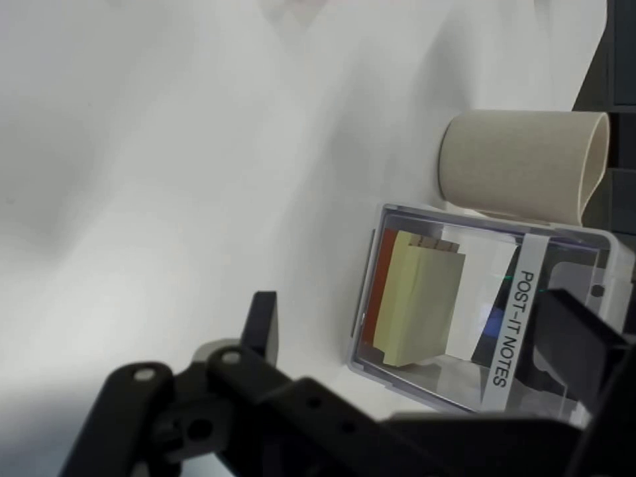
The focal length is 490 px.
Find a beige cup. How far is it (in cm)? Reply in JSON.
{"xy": [523, 158], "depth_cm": 33.1}
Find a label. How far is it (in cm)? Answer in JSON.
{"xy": [532, 250], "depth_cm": 25.4}
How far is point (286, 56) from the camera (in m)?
0.228
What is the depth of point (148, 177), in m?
0.184
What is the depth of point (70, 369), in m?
0.175
